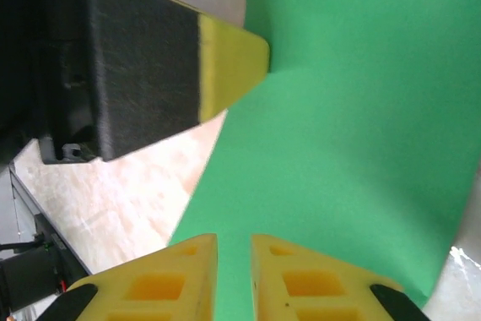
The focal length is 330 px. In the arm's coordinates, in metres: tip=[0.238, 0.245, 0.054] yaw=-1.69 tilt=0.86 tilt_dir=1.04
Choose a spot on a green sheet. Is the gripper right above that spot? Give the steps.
Green sheet: pixel (348, 157)
Spot straight below the gripper: (322, 205)
Offset right in the image ≈ 0.010 m
Offset up in the image ≈ 0.020 m
Image right, in the arm's axes = (cos(yaw), sin(yaw)) = (cos(-1.69), sin(-1.69)) = (-0.119, -0.993)
Image up, in the arm's axes = (-sin(yaw), cos(yaw)) = (0.993, -0.119)
Move = offset right × image right + offset up × image up = 0.010 × (-0.119, -0.993) + 0.020 × (0.993, -0.119) = (0.019, -0.012) m
Target = tip + move = (0.238, 0.245) + (0.019, -0.012) = (0.257, 0.233) m
Distance to move = √(0.019² + (-0.012)²) = 0.022 m
Lined up (within 0.02 m)? 0.022 ≥ 0.02, so no
